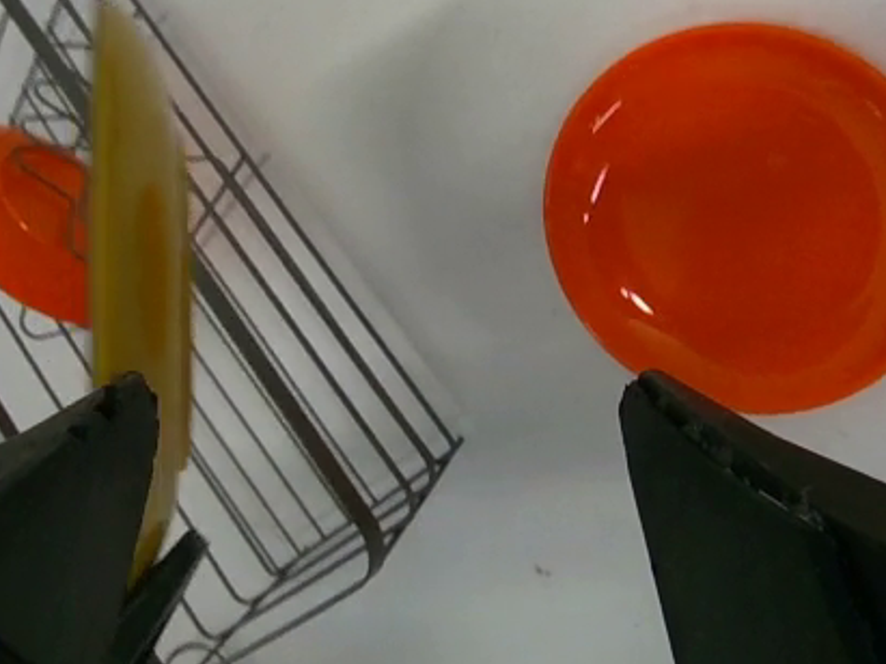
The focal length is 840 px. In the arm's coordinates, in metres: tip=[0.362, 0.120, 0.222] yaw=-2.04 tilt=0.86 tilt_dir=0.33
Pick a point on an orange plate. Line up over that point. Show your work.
Orange plate: at (753, 218)
Where the gripper would land: (761, 191)
Gap right in the picture ≈ -0.001 m
Gap up in the picture ≈ -0.011 m
Picture right, in the arm's axes = (cos(yaw), sin(yaw)) = (cos(-2.04), sin(-2.04)) = (-0.452, -0.892)
Picture up, in the arm's axes = (-sin(yaw), cos(yaw)) = (0.892, -0.452)
Move = gap right × picture right + gap up × picture up = -0.001 × (-0.452, -0.892) + (-0.011) × (0.892, -0.452) = (-0.009, 0.006) m
Goal = tip + move = (0.362, 0.120) + (-0.009, 0.006) = (0.353, 0.126) m
Distance to move = √((-0.009)² + 0.006²) = 0.011 m
Already lined up (within 0.02 m)? 0.011 < 0.02, so yes
